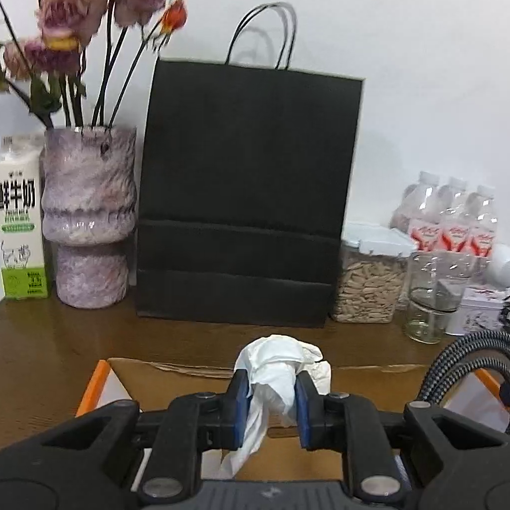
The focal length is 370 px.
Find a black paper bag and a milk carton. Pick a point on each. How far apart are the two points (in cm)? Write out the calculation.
Black paper bag: at (246, 192), depth ~ 43.3 cm
Milk carton: at (18, 233), depth ~ 42.4 cm
Offset in the image plane ~ 32.2 cm
Depth offset = 43.3 - 42.4 = 0.9 cm
Distance = sqrt(offset in the image plane**2 + depth offset**2) = sqrt(32.2**2 + 0.9**2) = 32.2 cm
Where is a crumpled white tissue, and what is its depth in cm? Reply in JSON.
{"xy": [278, 369], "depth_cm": 13.8}
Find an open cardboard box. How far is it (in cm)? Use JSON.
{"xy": [176, 369], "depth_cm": 27.3}
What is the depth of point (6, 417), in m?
0.26
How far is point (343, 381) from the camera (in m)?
0.30
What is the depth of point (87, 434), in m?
0.08
